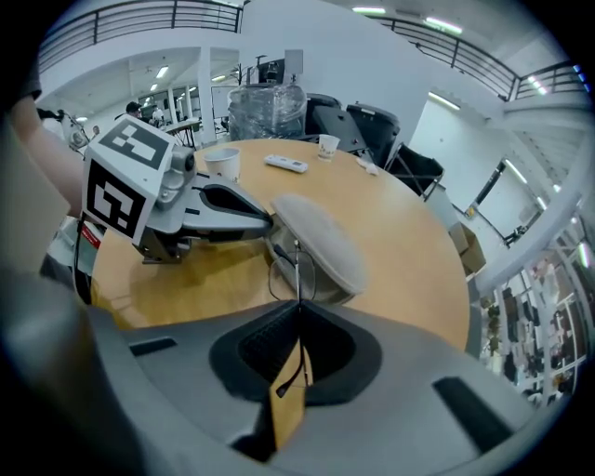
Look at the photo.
The surface at (x=319, y=121) is at a depth of 665 mm.
The surface at (x=257, y=241) is at a depth of 216 mm.
The surface at (x=353, y=109) is at a depth of 1042 mm.
The surface at (x=387, y=137) is at a depth of 1064 mm.
The surface at (x=271, y=225) is at a depth of 173 mm.
The surface at (x=382, y=191) is at a depth of 405 mm.
The range from the camera to the surface at (x=405, y=157) is 1096 mm.
The surface at (x=353, y=109) lies at a distance from the surface at (x=271, y=225) of about 1573 mm.
